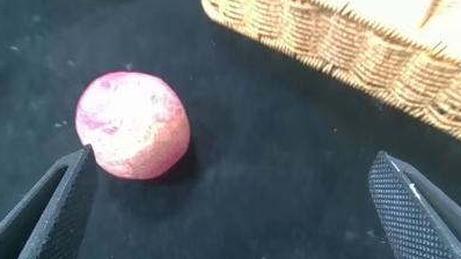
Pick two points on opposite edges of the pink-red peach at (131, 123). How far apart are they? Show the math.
Real size ≈ 7.2 cm
Edges: (91, 83), (173, 165)
Size in pixels = √((173 − 91)² + (165 − 83)²) = 116 px
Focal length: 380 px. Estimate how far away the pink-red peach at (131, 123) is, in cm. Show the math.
Distance = focal length × real size / size in pixels = 380 × 7.2 / 116 = 23.6 cm
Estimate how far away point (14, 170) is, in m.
0.297
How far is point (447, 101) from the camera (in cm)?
22.8
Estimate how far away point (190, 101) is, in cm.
29.2
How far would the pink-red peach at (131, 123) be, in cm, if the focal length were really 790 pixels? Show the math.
Distance = focal length × real size / size in pixels = 790 × 7.2 / 116 = 49.0 cm
